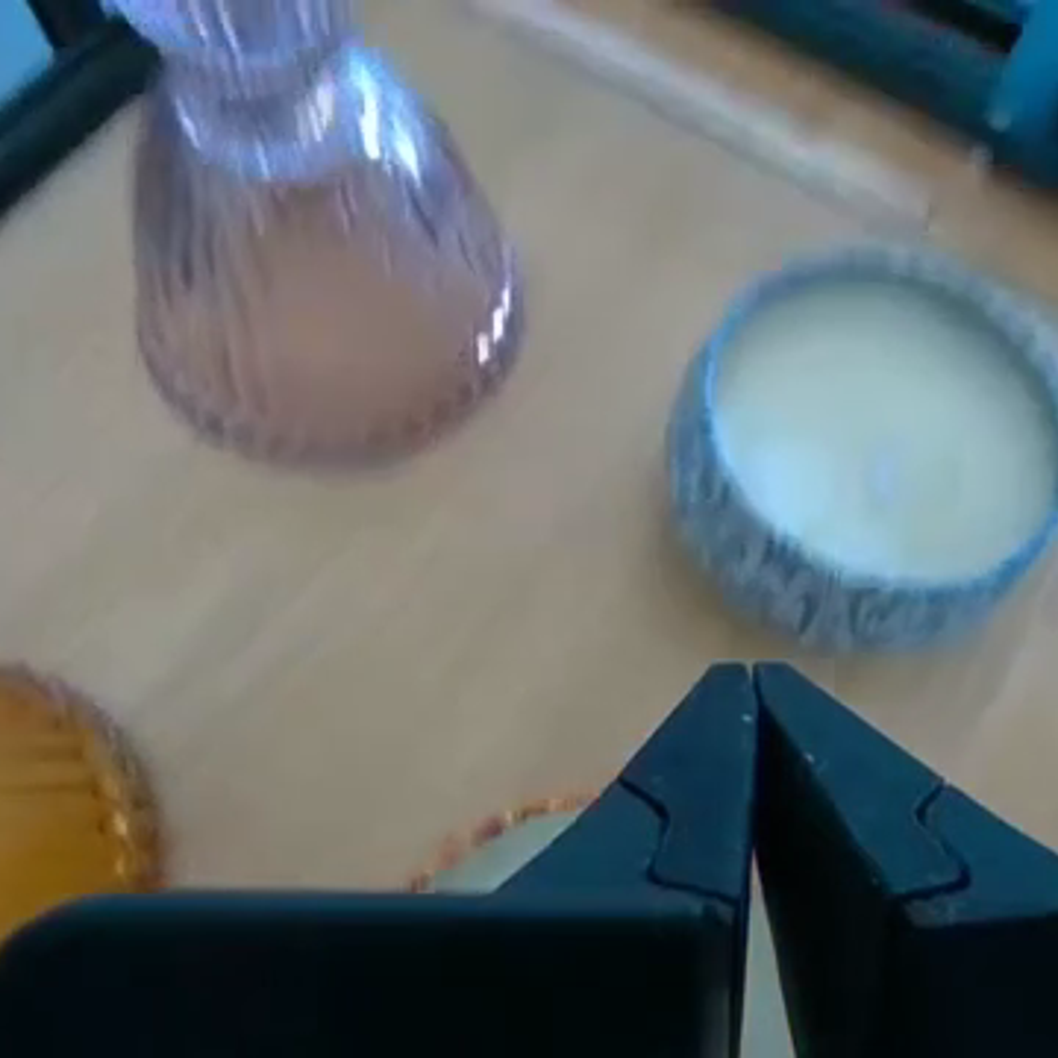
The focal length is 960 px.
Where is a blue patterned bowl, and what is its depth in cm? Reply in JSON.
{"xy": [827, 603], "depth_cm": 13.6}
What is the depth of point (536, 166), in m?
0.20
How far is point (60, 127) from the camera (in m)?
0.35
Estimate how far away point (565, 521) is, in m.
0.17
